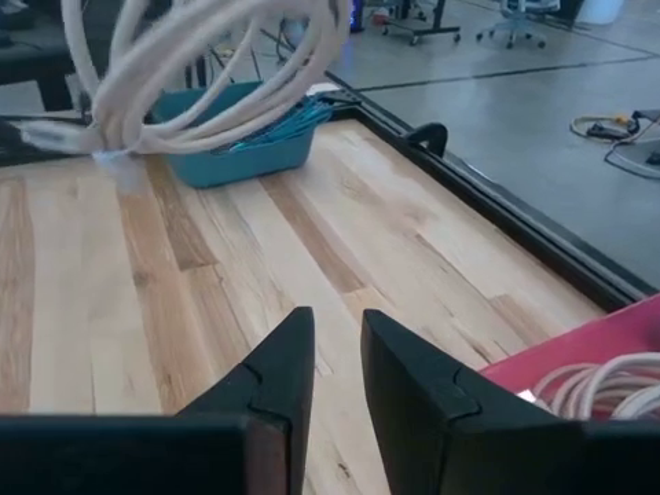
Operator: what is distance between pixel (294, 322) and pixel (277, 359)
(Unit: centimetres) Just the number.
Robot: 2.0
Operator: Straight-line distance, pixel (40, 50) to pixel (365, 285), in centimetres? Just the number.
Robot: 72.8
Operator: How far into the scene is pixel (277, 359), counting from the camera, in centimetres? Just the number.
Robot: 7.6
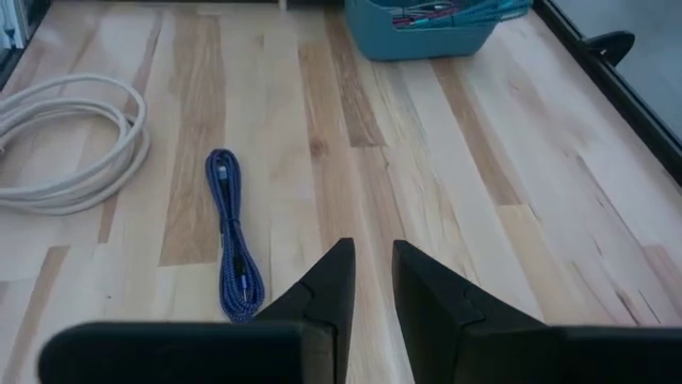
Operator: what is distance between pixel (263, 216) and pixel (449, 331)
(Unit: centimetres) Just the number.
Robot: 26.2
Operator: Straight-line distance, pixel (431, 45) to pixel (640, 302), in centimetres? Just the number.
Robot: 34.9
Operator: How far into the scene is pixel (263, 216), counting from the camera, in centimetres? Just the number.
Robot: 31.0
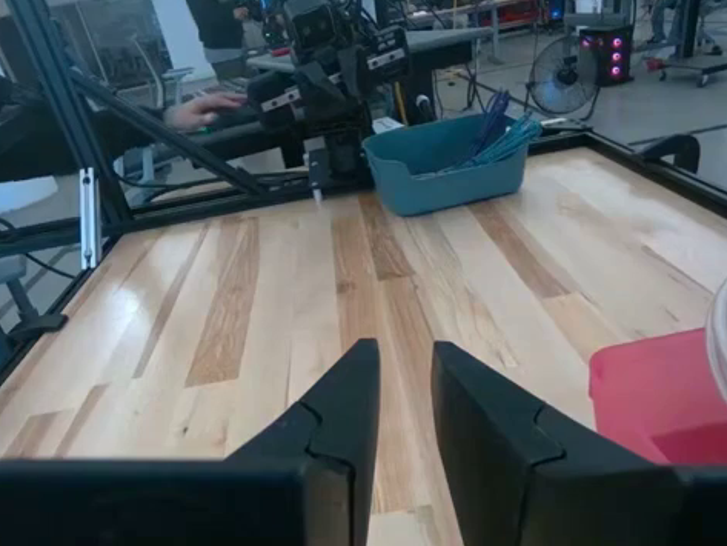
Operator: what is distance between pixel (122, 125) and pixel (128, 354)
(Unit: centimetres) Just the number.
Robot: 39.3
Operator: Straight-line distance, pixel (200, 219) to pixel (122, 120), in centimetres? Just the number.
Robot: 17.2
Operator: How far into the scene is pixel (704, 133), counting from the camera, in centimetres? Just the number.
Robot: 337.9
